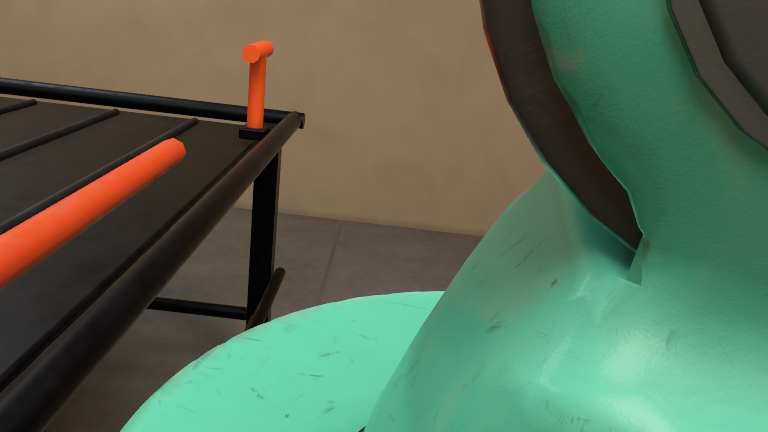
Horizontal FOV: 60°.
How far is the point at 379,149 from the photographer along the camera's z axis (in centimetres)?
370.7

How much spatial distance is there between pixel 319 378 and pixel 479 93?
3.439 m

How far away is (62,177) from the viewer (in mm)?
1295

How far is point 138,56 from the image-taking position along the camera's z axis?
358.7cm

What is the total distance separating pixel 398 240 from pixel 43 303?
285.3 centimetres

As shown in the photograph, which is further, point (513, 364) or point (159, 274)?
point (159, 274)

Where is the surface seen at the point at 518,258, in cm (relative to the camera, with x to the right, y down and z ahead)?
(3.4, 1.1, 16.7)

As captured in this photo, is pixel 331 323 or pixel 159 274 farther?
pixel 159 274

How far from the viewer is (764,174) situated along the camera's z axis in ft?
0.319

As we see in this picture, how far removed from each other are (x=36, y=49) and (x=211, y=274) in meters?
1.749

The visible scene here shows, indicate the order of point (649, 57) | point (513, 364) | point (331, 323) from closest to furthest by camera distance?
1. point (649, 57)
2. point (513, 364)
3. point (331, 323)

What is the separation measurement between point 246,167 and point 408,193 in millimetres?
2459

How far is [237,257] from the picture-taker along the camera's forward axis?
314.7 cm

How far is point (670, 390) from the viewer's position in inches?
4.18

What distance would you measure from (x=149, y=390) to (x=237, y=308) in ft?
1.200

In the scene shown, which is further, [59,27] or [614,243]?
[59,27]

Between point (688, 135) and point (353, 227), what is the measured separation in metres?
3.649

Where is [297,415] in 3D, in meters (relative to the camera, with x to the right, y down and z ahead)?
(-0.033, 0.077, 0.254)

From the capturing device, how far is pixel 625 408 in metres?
0.104

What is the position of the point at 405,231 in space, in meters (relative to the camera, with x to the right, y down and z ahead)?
(0.123, 0.089, 3.776)

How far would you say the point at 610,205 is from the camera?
0.381 ft

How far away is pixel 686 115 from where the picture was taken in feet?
0.321

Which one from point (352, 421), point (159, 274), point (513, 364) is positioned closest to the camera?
point (513, 364)
